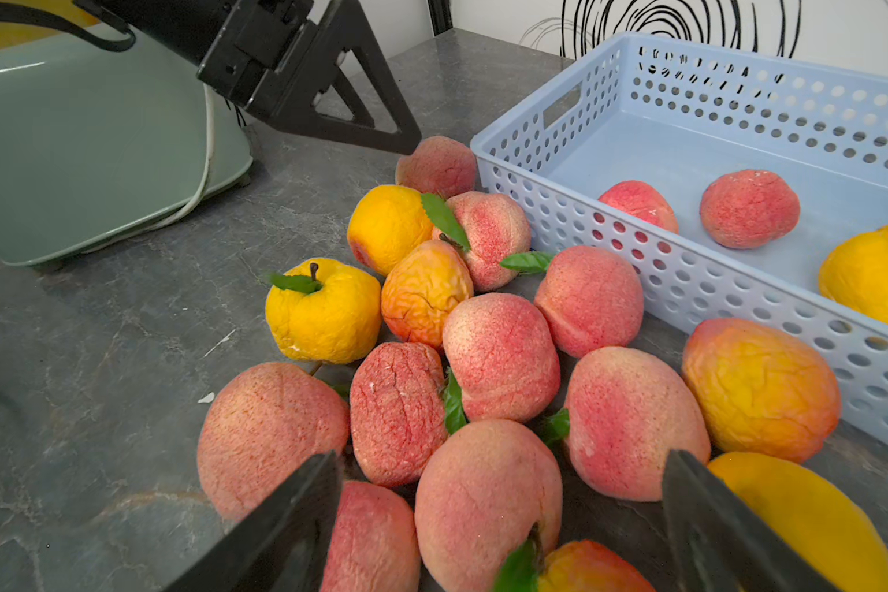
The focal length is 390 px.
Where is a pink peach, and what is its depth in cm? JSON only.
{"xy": [498, 347], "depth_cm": 20.1}
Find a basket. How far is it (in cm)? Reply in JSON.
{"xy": [664, 112], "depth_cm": 43.4}
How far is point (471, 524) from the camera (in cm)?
15.2
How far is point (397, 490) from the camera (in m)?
0.210
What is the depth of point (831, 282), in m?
0.242
